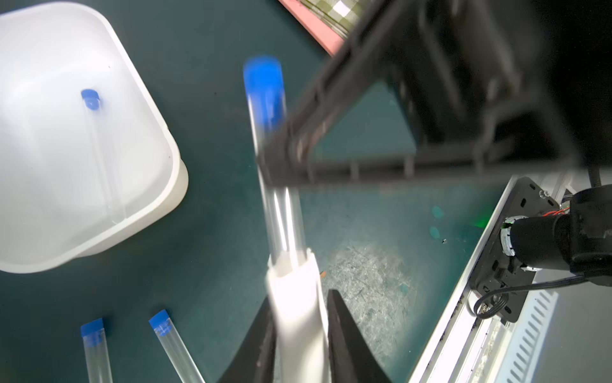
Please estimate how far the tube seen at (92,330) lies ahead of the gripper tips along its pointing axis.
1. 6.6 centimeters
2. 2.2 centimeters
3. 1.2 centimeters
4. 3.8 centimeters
1
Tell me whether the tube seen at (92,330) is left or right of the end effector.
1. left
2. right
1
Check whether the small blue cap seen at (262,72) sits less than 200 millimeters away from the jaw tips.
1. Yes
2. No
1
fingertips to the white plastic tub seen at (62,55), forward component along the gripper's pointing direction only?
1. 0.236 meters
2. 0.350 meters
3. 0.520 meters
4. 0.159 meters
1
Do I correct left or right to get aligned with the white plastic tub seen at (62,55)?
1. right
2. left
2
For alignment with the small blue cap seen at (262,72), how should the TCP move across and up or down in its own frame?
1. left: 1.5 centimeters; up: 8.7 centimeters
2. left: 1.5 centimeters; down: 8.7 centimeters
1
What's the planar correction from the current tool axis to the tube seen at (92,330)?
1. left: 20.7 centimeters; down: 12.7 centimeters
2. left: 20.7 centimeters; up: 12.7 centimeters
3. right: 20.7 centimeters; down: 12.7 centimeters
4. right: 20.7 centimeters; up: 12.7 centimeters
1
